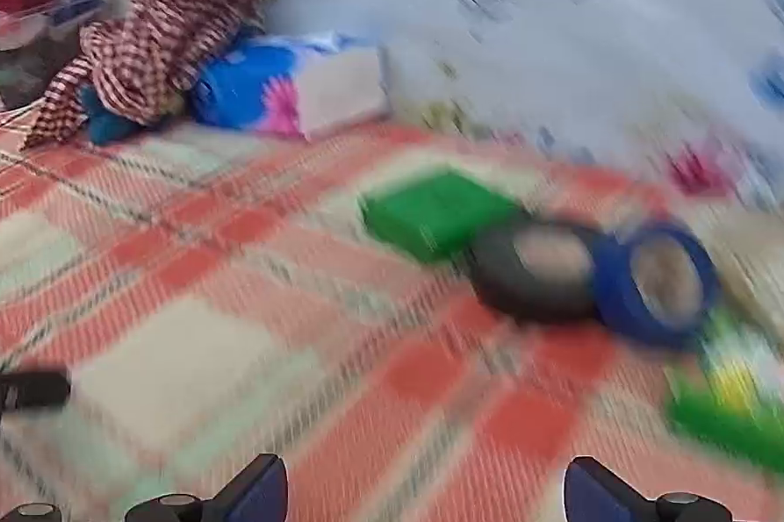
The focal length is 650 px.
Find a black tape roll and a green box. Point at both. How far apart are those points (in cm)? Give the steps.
Black tape roll: at (531, 265), depth ≈ 30.0 cm
Green box: at (434, 214), depth ≈ 32.9 cm
Gap in the image plane ≈ 5.3 cm
Depth gap = 32.9 − 30.0 = 2.9 cm
Straight-line distance = √(gap in the image plane² + depth gap²) = √(5.3² + 2.9²) = 6.0 cm
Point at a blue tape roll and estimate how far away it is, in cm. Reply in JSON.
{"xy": [624, 309], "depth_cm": 26.7}
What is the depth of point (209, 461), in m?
0.223
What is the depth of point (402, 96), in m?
0.513
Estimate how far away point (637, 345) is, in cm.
27.7
